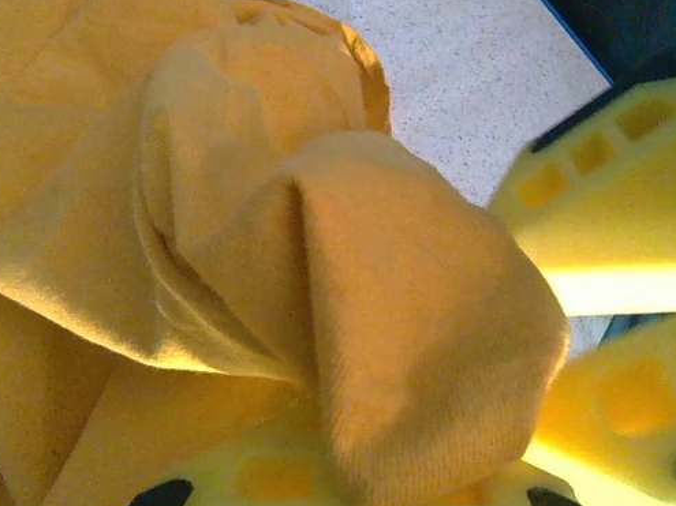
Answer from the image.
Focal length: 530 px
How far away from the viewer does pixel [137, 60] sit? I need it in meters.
about 0.225 m
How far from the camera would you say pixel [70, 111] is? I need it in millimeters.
about 192 mm
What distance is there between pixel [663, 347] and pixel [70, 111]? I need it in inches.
about 7.7 in
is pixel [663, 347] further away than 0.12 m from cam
no
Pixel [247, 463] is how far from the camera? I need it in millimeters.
about 71 mm
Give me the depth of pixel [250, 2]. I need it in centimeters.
about 28.6 cm
